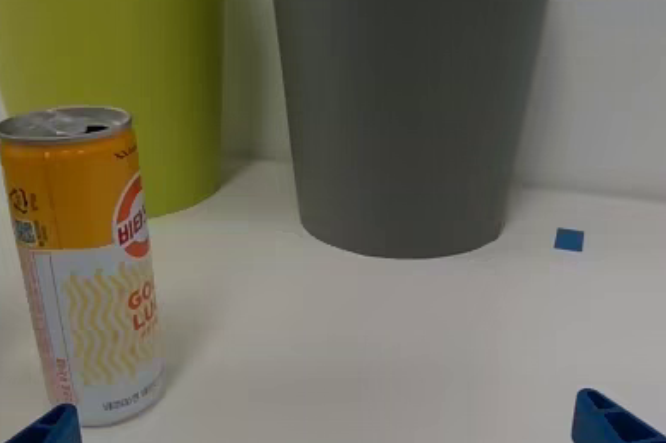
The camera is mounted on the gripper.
Along its longest axis, how long is the can (centimetres)? A rough figure will do.
Answer:
I'd guess 14 cm.
Looking at the picture, what's the actual width of the can (centimetres)? A rough figure will do.
Answer:
Maybe 5 cm.
How far away does the can sit from the point where this was shot (centimetres)? A rough figure will do.
Answer:
27 cm or so.
